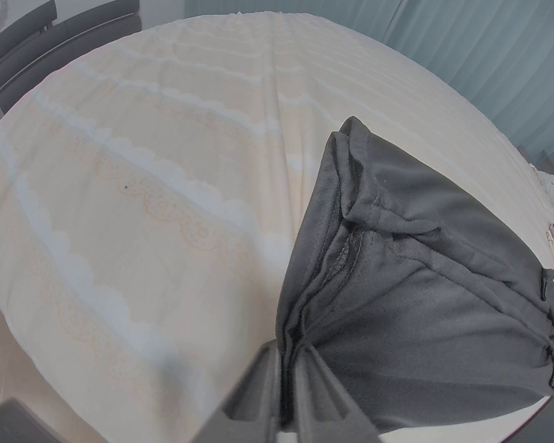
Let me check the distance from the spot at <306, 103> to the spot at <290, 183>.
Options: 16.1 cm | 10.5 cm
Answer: 10.5 cm
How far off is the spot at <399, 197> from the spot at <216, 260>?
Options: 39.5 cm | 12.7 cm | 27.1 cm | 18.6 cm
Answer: 12.7 cm
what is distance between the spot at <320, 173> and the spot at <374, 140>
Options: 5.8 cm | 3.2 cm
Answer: 5.8 cm
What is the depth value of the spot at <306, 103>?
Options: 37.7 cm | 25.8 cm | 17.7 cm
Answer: 17.7 cm
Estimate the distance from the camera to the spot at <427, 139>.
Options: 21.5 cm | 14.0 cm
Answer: 21.5 cm
